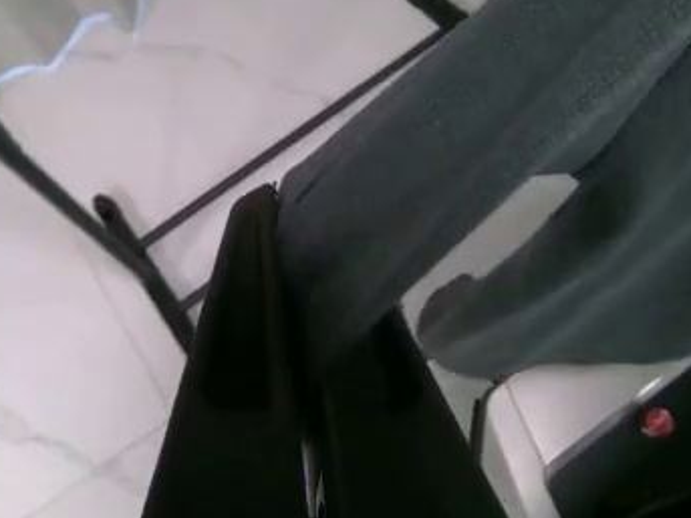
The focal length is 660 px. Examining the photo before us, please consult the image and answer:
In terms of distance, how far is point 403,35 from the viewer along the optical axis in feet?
4.111

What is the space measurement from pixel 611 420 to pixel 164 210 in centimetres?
77.0

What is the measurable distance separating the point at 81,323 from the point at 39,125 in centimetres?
44.7

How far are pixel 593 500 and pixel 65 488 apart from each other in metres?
0.753

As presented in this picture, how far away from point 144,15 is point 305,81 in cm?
40.7

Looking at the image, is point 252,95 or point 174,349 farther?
point 252,95

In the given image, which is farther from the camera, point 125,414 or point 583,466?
point 125,414

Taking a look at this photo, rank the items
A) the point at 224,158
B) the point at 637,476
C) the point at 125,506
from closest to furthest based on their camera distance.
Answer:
1. the point at 637,476
2. the point at 125,506
3. the point at 224,158

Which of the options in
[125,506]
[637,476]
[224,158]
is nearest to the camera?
[637,476]

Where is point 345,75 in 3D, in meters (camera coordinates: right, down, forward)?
(-0.003, -0.344, 1.234)

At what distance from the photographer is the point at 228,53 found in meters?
1.275

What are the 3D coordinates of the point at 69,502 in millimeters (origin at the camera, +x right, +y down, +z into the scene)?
(-437, 390, 1000)

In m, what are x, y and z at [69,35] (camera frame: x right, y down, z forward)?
(-0.588, -0.480, 1.306)

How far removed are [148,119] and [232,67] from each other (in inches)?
7.76

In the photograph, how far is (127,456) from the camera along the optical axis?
3.353ft

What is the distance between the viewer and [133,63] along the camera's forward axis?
4.220ft

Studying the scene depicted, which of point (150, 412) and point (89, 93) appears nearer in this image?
point (150, 412)

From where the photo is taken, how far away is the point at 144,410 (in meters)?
1.045

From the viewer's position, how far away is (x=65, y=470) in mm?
1016

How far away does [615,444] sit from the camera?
2.487 feet

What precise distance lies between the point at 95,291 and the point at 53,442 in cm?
26.3

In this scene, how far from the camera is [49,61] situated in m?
1.299

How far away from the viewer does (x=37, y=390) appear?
1.062 metres
